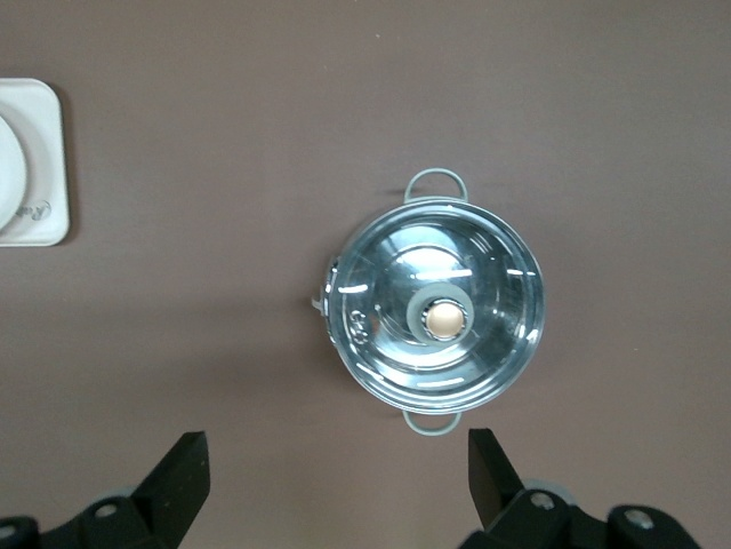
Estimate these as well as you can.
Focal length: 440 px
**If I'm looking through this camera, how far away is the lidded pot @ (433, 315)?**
44.3 centimetres

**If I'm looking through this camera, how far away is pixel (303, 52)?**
58.5 centimetres

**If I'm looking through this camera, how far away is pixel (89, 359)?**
63.2 centimetres

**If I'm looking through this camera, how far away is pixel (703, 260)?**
62.3 centimetres

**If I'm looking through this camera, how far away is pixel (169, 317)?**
62.6 centimetres

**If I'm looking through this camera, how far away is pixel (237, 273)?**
62.0 centimetres

